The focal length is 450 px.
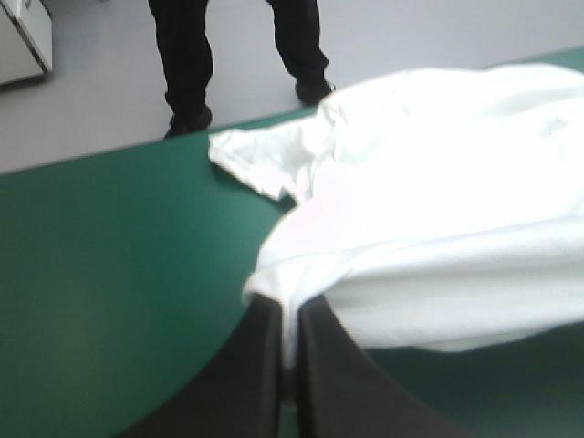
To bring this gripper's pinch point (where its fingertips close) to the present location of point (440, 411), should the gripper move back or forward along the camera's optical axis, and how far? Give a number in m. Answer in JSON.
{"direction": "forward", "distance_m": 0.175}

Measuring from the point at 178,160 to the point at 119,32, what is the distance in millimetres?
1790

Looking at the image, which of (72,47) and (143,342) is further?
(72,47)

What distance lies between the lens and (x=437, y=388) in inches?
11.98

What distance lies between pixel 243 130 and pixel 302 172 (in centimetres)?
9.3

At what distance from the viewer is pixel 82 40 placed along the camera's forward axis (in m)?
1.97

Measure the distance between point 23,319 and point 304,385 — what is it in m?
0.35

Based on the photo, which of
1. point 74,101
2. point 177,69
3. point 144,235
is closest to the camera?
point 144,235

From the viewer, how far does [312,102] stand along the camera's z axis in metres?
1.56

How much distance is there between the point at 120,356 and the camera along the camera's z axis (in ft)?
1.09

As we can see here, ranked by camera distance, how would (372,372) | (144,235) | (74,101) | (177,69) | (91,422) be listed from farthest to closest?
1. (74,101)
2. (177,69)
3. (144,235)
4. (91,422)
5. (372,372)

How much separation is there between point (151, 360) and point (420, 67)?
1.46 metres

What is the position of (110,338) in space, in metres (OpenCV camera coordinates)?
(-0.134, 0.107, 0.343)

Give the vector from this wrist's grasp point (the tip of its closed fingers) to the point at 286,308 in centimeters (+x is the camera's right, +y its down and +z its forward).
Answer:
(-0.2, -0.6, -1.6)

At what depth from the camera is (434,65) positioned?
1.56 metres

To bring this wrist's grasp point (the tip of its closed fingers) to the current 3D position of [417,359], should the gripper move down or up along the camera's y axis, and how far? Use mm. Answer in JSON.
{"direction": "down", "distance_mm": 82}

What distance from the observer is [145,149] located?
0.47 m

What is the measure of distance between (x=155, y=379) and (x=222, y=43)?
1.72 m

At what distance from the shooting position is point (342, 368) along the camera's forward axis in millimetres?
77

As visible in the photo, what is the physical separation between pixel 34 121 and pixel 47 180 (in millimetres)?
1422

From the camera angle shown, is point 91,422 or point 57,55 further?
point 57,55

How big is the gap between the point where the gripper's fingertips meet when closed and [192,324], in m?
0.24

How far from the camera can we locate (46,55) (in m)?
1.81

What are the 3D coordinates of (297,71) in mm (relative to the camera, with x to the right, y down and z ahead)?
(29, -406, 1468)

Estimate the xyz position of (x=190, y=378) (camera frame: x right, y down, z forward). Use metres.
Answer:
(-0.069, 0.128, 0.320)

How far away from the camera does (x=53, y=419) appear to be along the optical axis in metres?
0.31
